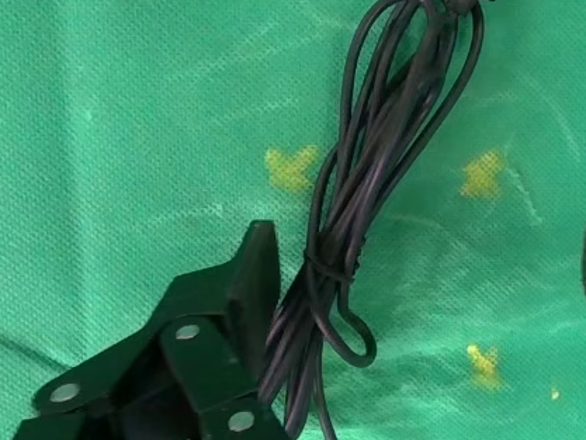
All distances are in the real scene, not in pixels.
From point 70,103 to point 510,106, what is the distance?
122mm

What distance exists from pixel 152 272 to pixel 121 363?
7.1cm

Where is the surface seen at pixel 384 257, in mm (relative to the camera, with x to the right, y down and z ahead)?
(27, 11, 180)

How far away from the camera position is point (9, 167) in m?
0.172

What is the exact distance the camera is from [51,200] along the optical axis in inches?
6.83

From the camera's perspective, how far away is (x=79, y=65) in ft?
0.552

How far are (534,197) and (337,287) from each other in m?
0.067

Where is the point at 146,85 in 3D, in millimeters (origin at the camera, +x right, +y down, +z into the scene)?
(-38, -36, 170)

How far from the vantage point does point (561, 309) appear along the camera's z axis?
186mm

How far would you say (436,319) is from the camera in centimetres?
18.4

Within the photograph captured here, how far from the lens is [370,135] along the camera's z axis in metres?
0.165

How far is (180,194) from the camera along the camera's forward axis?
0.573 ft

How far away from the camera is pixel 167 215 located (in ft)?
0.576

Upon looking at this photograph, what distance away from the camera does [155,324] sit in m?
0.117

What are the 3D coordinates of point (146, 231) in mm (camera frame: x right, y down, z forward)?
(-39, 3, 176)

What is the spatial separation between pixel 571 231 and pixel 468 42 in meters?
0.067

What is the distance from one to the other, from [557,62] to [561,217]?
1.87 inches

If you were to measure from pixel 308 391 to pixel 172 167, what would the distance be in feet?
0.238
